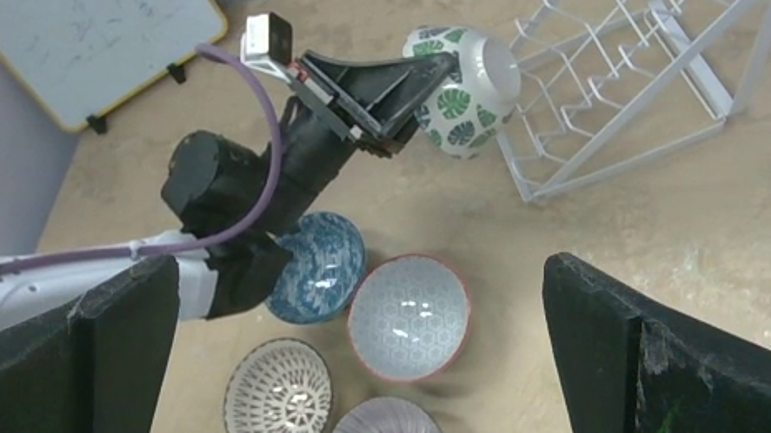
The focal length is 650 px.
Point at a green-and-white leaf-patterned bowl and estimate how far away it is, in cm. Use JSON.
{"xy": [465, 113], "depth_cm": 51.1}
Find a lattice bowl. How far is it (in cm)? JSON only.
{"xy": [277, 400], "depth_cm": 62.1}
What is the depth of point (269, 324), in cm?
70.3
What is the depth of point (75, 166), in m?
0.968
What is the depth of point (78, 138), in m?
0.999
